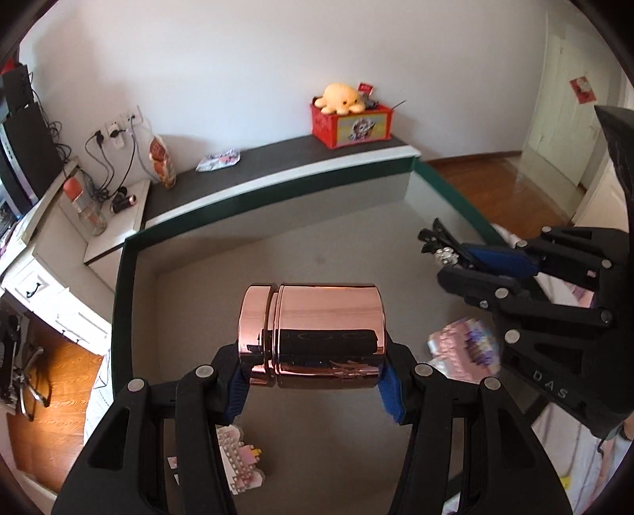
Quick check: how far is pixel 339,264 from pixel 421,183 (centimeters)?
11.7 cm
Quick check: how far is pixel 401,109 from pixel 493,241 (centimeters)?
136.8 cm
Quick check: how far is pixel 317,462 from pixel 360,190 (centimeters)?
22.3 cm
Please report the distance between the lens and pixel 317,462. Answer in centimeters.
11.1 cm
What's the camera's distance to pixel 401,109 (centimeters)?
114.8 cm
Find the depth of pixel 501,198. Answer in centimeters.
140.8 cm
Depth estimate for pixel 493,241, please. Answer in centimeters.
15.1 cm
